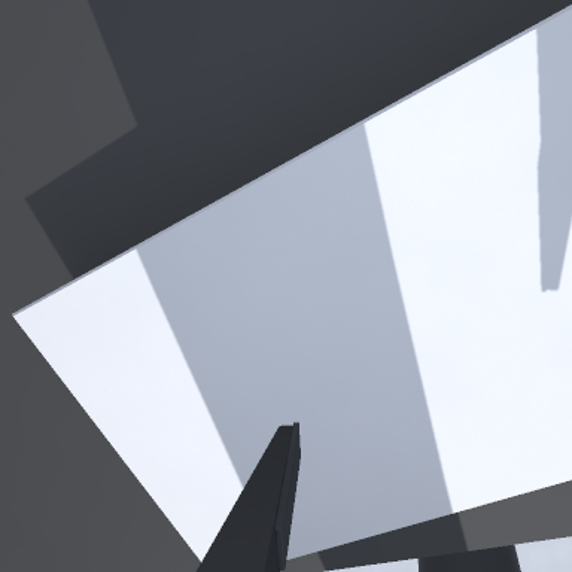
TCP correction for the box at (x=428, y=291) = 1 mm left / 24 mm up.
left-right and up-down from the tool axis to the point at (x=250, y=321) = 50 mm left / 12 mm up.
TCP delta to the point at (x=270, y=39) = 46 mm left / 90 mm up / 66 mm forward.
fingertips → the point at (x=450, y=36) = 108 mm.
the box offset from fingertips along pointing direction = 31 mm.
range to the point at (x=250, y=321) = 142 mm.
